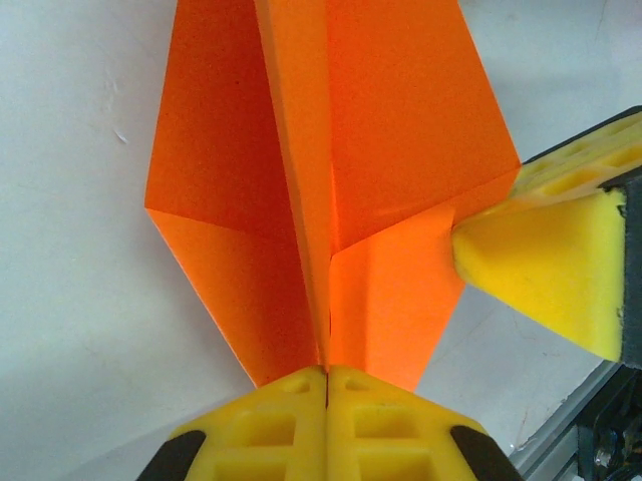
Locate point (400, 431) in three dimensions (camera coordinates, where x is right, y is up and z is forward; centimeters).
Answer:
(1.4, -3.5, 7.2)

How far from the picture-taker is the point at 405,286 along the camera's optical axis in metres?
0.107

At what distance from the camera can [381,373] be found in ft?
0.373

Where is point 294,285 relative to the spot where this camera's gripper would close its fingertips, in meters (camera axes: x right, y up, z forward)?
(-0.008, 0.023, 0.006)

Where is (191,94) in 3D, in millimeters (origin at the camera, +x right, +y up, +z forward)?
(-30, 34, 91)

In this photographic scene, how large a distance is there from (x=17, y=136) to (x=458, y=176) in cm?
9.9

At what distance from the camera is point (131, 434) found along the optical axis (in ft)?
0.323

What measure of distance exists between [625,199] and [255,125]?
0.077 m

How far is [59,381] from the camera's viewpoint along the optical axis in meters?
0.088

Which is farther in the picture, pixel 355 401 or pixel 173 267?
pixel 173 267

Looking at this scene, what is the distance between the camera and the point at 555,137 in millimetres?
205

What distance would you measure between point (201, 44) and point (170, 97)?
15mm

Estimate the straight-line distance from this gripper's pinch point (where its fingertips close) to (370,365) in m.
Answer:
0.022

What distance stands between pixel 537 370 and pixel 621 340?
0.174 metres

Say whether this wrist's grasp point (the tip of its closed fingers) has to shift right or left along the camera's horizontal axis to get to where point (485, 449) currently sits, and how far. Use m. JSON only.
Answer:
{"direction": "right", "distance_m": 0.022}

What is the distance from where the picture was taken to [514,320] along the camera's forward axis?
20.3cm

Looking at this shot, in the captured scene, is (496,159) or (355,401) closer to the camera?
(355,401)

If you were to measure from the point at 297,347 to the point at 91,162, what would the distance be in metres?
0.066

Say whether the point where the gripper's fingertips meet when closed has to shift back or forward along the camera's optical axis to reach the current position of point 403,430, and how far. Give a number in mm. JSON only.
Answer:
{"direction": "back", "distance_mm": 23}

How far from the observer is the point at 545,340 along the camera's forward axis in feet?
0.744

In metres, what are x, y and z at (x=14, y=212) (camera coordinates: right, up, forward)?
(-0.063, 0.006, 0.080)

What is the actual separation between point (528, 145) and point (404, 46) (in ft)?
0.409

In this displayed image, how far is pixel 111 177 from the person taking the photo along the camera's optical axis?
89 mm

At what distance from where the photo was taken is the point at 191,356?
0.105 m
